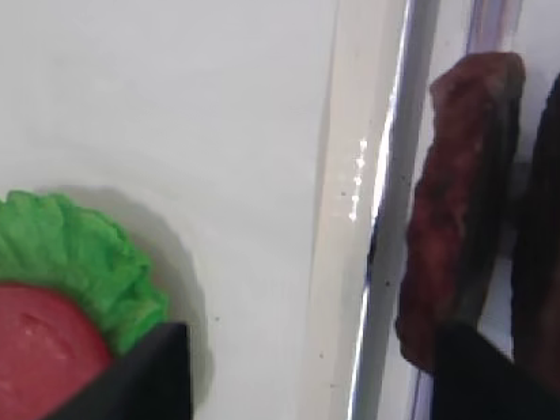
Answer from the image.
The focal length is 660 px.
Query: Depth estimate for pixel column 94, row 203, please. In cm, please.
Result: about 26.4 cm
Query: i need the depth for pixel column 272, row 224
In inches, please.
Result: about 9.7 in
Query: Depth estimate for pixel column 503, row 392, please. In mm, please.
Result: about 89 mm
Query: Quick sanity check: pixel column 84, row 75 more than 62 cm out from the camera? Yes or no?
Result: no
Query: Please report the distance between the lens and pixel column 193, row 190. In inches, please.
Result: about 10.0 in
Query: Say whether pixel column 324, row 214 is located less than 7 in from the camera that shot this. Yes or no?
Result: no
